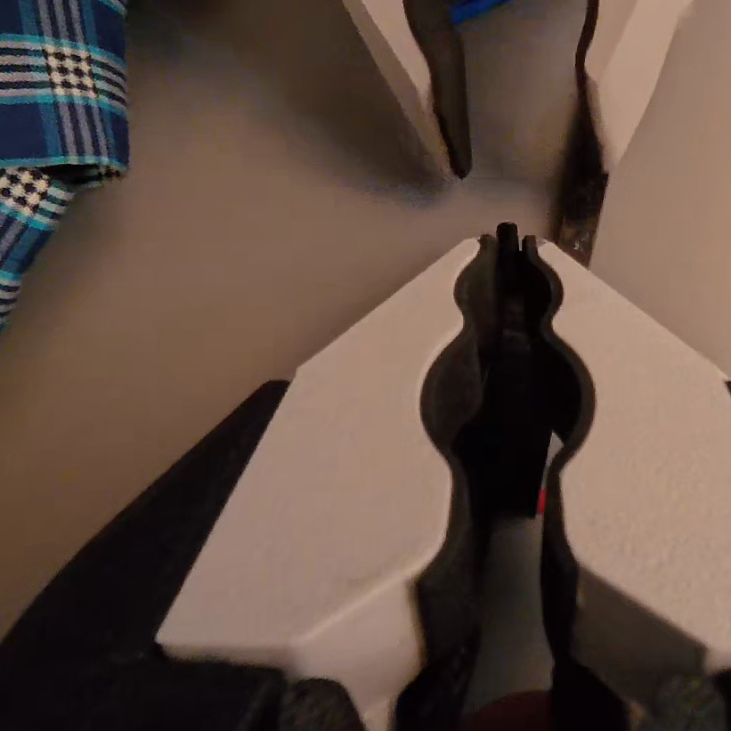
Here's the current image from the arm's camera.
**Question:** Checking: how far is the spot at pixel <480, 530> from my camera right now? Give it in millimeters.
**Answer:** ~149 millimeters

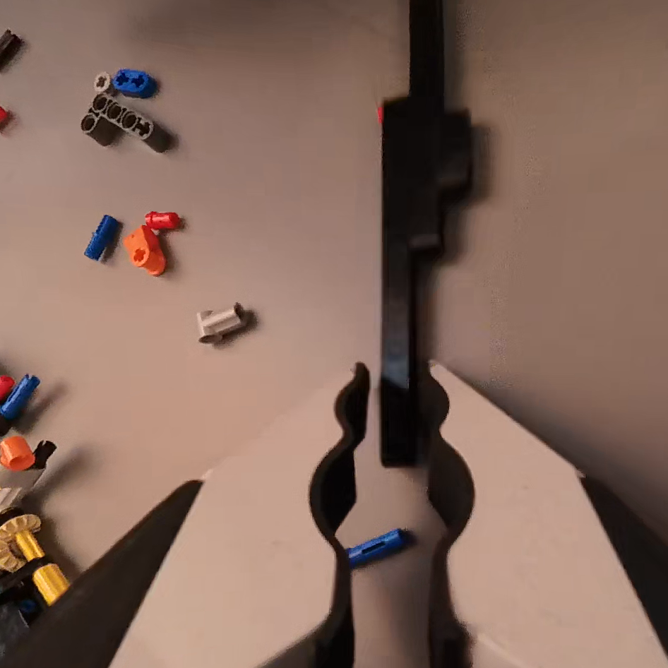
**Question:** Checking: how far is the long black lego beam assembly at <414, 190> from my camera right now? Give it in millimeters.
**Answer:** ~161 millimeters

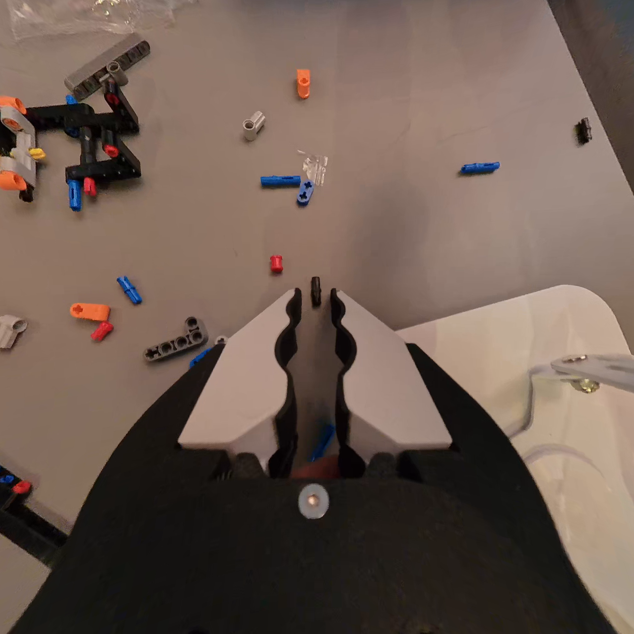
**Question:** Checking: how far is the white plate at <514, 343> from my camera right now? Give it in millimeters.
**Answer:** ~157 millimeters

